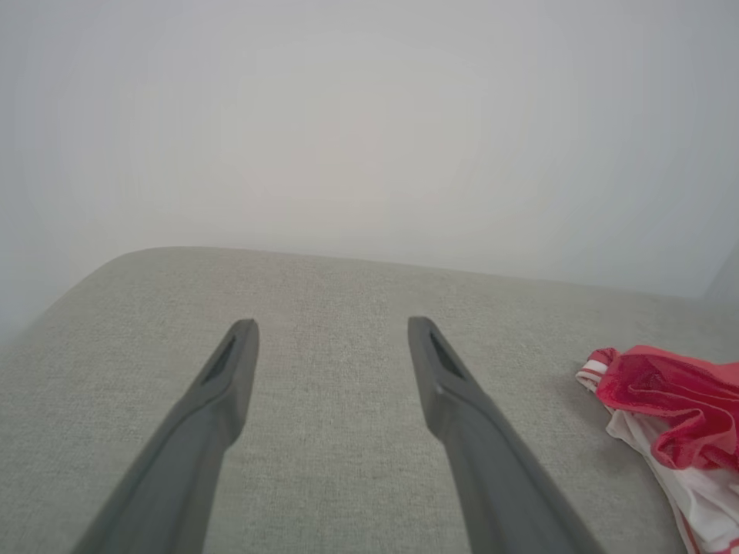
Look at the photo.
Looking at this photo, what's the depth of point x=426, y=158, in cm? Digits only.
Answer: 57.4
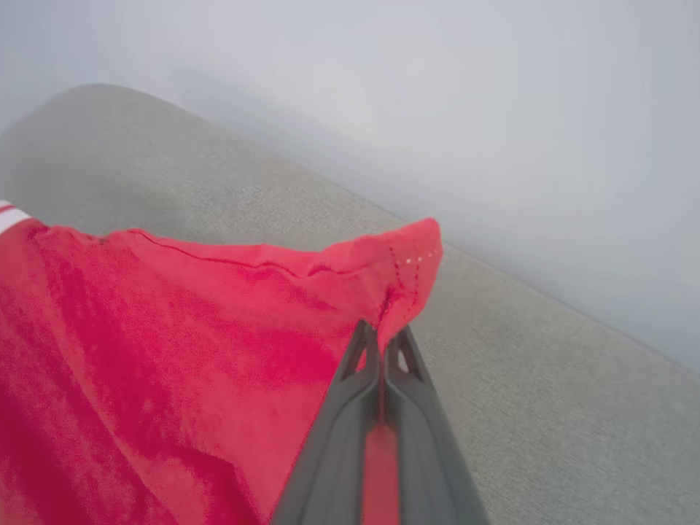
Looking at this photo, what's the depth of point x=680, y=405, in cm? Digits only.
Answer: 26.7
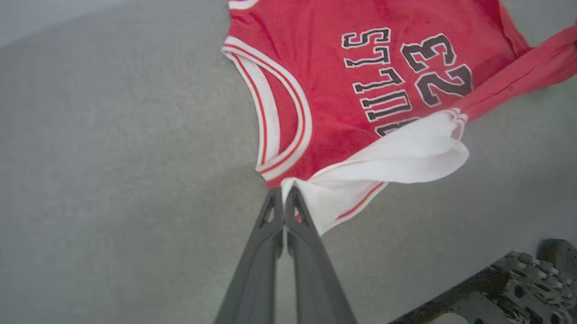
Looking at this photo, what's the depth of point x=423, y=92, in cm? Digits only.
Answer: 26.4
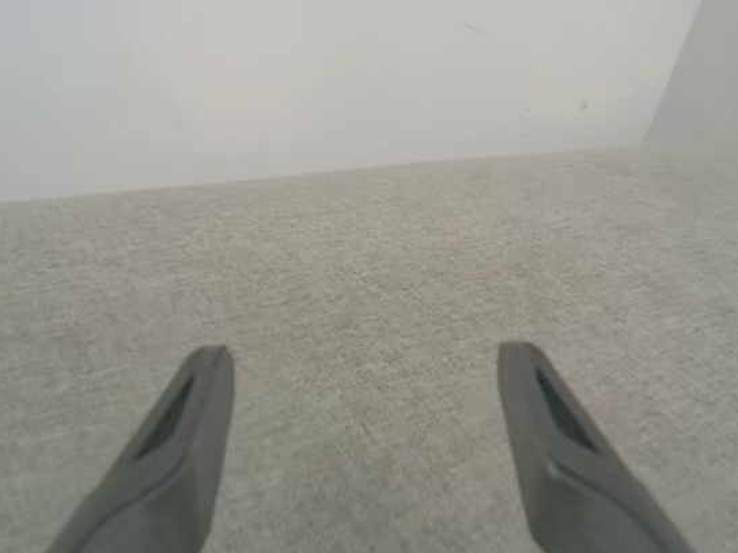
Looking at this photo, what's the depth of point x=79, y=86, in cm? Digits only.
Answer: 35.6
